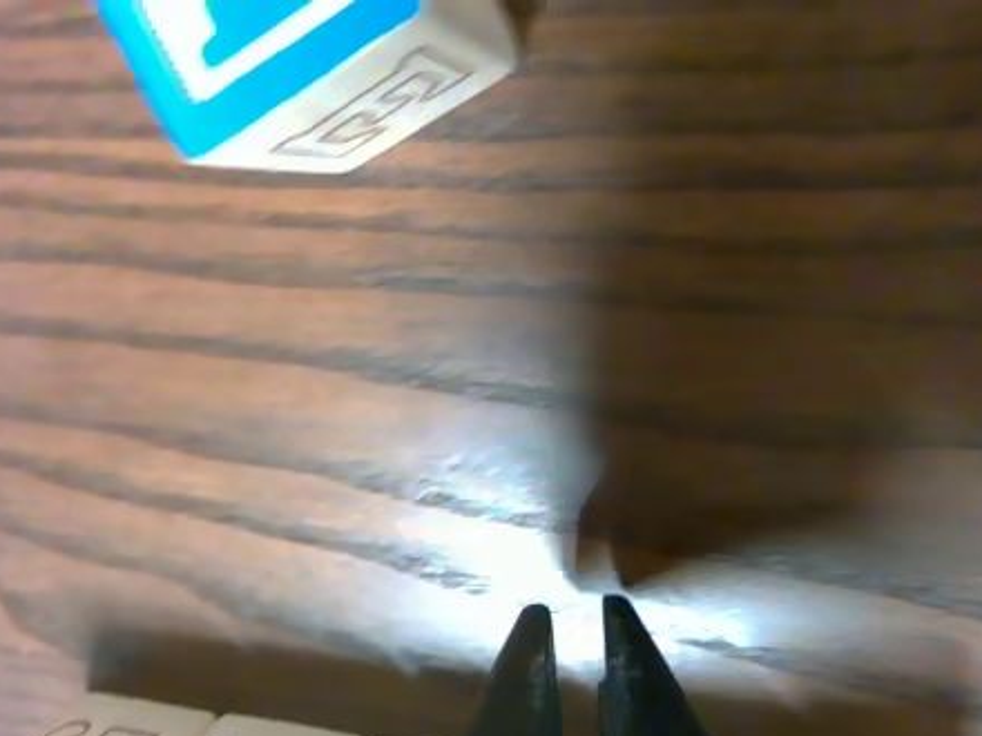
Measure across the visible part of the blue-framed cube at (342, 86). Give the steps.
Actual span ≈ 4.0 cm
Endpoints: (137, 86), (489, 86)
Span in the image = 489 - 137 = 352 px
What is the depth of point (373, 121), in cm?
8.3
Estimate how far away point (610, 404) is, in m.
0.099
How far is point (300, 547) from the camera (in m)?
0.117
